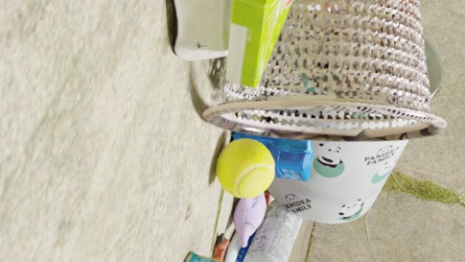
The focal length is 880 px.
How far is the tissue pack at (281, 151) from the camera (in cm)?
107.8
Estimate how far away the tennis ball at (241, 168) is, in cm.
96.7
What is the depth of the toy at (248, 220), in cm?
120.9
